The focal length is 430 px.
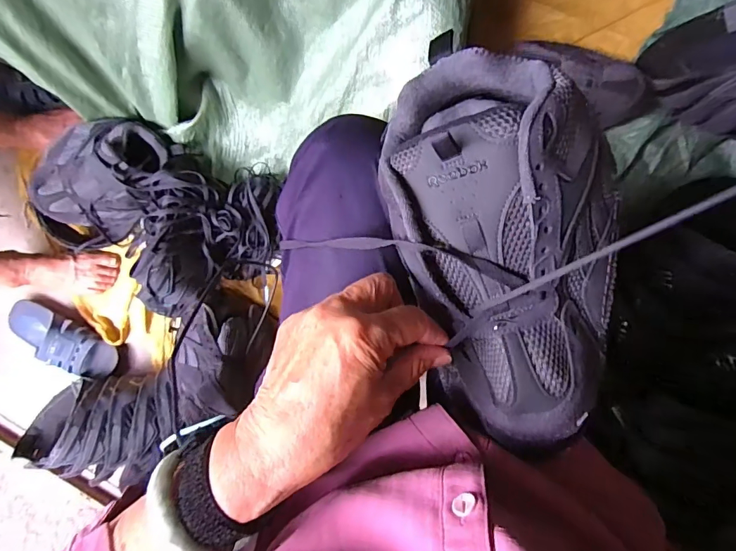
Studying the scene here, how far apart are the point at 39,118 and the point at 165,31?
1.432ft

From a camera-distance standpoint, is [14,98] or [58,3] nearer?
[58,3]

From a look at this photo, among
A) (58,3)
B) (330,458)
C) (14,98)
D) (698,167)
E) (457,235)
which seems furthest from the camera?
(14,98)

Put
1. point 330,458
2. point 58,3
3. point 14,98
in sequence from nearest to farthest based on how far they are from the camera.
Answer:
point 330,458, point 58,3, point 14,98

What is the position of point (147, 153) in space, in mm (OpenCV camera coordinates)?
(-365, -202, 709)

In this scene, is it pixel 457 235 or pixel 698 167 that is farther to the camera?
pixel 698 167

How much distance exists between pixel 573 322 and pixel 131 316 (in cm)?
80.8

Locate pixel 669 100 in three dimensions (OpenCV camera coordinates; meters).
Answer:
(0.481, -0.280, 0.684)

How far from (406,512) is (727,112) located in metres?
0.778

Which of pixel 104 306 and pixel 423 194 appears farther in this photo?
pixel 104 306

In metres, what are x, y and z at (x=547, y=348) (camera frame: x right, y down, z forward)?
(0.110, 0.044, 0.262)

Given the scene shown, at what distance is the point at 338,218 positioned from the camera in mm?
319

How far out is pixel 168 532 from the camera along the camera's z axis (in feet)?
0.701

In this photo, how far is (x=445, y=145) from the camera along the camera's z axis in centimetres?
22.9

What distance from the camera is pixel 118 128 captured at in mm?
688

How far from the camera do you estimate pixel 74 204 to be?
29.36 inches

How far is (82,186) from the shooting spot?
27.91 inches

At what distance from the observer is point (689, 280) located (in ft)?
1.993

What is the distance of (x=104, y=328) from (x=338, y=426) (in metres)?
0.784

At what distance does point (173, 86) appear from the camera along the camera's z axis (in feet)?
2.145

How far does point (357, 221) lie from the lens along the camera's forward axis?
1.034 ft

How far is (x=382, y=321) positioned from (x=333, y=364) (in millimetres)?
36

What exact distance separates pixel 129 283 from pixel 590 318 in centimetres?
82.7
